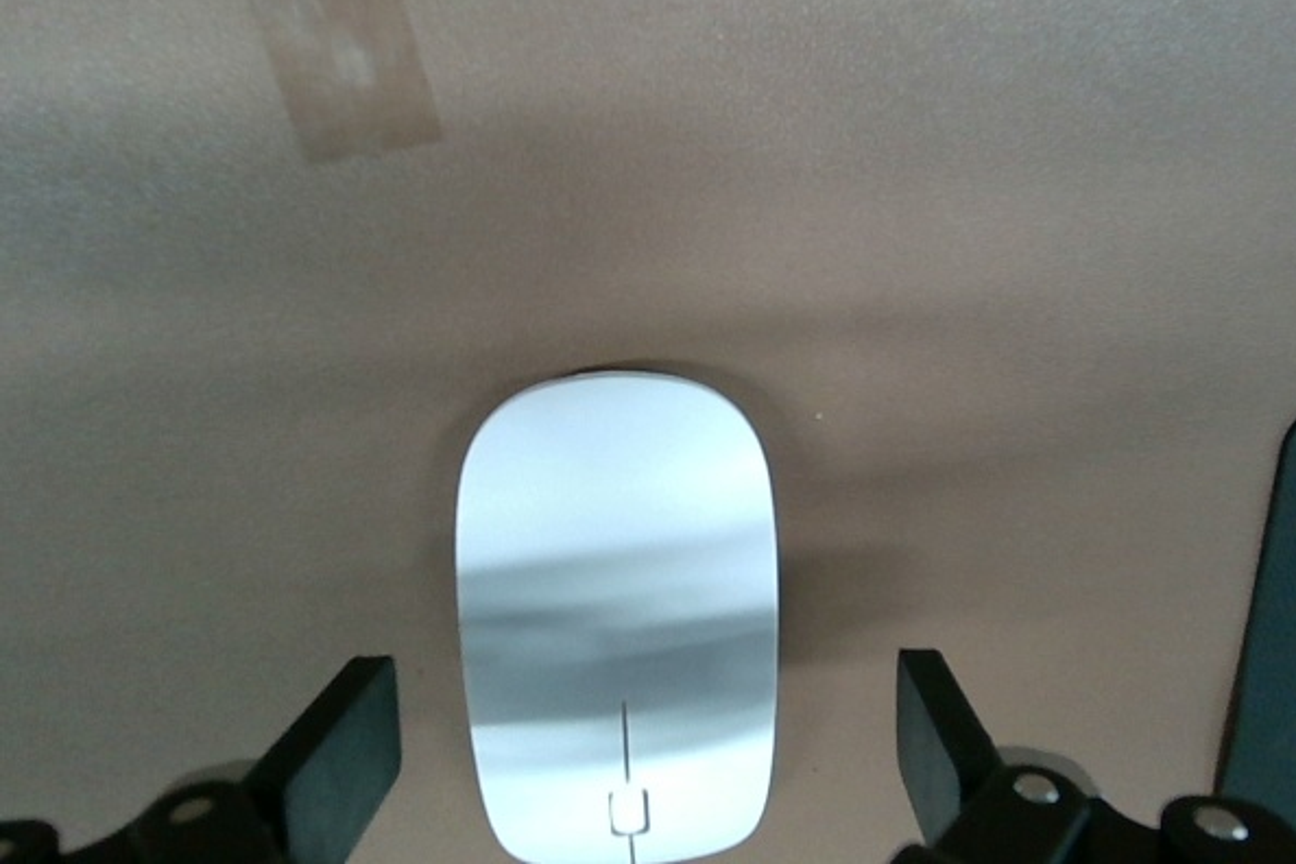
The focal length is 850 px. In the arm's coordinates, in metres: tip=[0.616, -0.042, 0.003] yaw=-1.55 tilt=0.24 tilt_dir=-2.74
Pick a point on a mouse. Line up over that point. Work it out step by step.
Mouse: pixel (622, 614)
Where the gripper would land: (651, 669)
Error right in the picture ~ -0.005 m
Error up in the picture ~ 0.015 m
Picture right, in the arm's axes = (cos(yaw), sin(yaw)) = (cos(-1.55), sin(-1.55)) = (0.021, -1.000)
Picture up, in the arm's axes = (-sin(yaw), cos(yaw)) = (1.000, 0.021)
Move = error right * picture right + error up * picture up = -0.005 * (0.021, -1.000) + 0.015 * (1.000, 0.021) = (0.015, 0.005) m
Target = tip + move = (0.616, -0.042) + (0.015, 0.005) = (0.631, -0.037) m
Distance to move = sqrt(0.015**2 + 0.005**2) = 0.016 m
Lined up before the move (within 0.02 m)? 0.016 < 0.02, so yes
